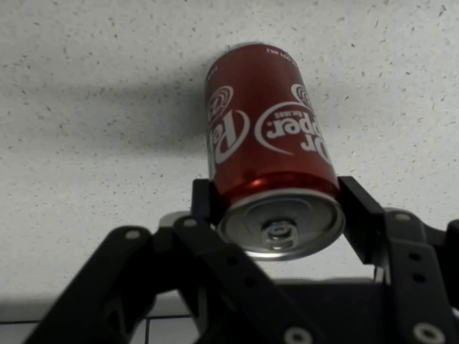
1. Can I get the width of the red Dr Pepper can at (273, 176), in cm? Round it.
5 cm.
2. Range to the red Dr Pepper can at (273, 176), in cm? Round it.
14 cm.
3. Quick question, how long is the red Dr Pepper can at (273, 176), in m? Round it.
0.11 m.
